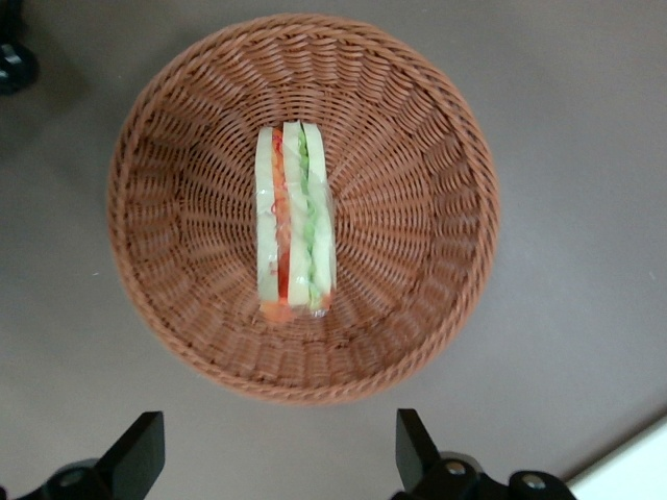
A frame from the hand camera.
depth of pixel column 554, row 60 Approximately 12.8 inches
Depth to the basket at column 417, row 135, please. Approximately 12.6 inches
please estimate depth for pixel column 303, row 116 Approximately 12.8 inches
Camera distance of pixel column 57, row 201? Approximately 14.0 inches
